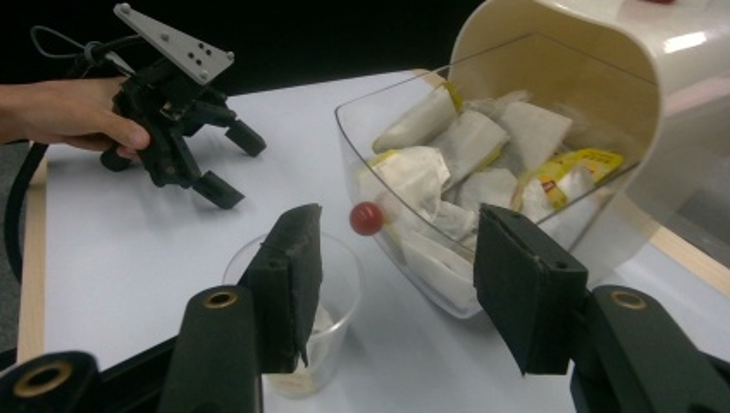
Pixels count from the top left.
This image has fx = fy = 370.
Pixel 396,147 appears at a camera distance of 235 millimeters.
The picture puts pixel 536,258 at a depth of 75 millimeters.
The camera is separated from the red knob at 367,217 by 184 millimeters.
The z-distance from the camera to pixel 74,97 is 299 millimeters.
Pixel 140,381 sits 62 millimeters from the camera.
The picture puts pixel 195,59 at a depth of 290 millimeters.
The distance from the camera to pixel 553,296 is 72 millimeters.
